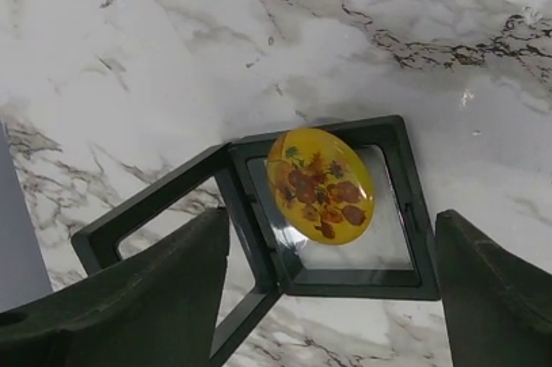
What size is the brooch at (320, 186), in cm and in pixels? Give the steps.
Actual span ≈ 4.4 cm
Edges: (283, 134), (357, 237)
Span in pixels = √((357 − 283)² + (237 − 134)²) = 127 px
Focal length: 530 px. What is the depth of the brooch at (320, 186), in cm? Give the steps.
Distance = focal length × actual span / span in pixels = 530 × 4.4 / 127 = 18.4 cm
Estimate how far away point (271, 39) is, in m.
0.18
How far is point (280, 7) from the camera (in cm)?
17.8
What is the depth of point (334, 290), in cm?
21.2
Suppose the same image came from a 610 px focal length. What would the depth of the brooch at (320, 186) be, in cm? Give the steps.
Distance = focal length × actual span / span in pixels = 610 × 4.4 / 127 = 21.1 cm
